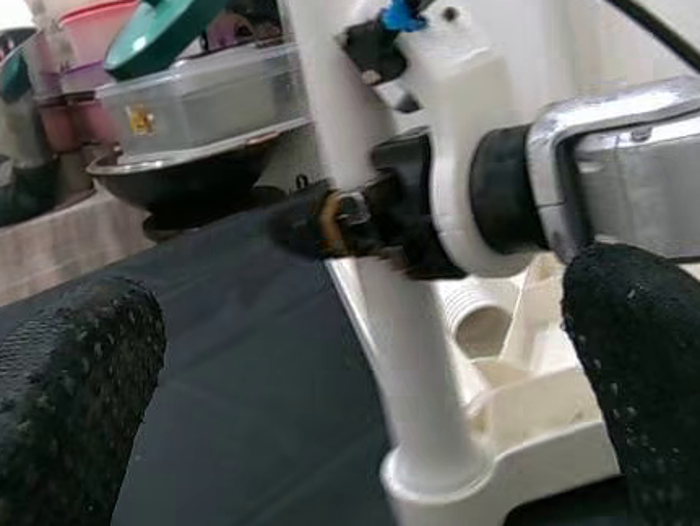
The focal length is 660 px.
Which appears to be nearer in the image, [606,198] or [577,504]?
[606,198]

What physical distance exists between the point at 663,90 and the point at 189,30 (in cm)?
95.3

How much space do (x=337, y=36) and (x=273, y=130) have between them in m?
0.84

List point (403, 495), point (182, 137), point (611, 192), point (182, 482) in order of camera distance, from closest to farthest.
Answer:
point (611, 192), point (403, 495), point (182, 482), point (182, 137)

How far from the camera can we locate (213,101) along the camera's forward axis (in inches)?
41.34

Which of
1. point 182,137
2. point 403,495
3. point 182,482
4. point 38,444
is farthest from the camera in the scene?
point 182,137

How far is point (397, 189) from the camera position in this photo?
25.6 cm

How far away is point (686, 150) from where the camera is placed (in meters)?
0.19

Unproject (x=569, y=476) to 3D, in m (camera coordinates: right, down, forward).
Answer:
(0.108, 0.106, 0.335)

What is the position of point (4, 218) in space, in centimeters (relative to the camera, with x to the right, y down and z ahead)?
(-63.5, -8.2, 117.0)

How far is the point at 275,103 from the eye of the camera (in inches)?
44.33

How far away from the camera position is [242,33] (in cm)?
118.2

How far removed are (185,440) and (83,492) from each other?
39.3 centimetres

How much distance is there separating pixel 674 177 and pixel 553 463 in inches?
7.31

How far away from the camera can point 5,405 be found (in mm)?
64

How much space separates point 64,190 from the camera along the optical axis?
1.27m

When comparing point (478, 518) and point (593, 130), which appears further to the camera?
point (478, 518)

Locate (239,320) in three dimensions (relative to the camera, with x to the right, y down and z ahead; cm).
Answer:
(-10.4, 5.4, 61.4)

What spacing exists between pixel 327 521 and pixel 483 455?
9.8cm

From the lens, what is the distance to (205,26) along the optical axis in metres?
1.03

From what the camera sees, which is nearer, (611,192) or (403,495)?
(611,192)

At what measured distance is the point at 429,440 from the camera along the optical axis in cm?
30.7

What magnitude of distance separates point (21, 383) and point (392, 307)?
0.733ft
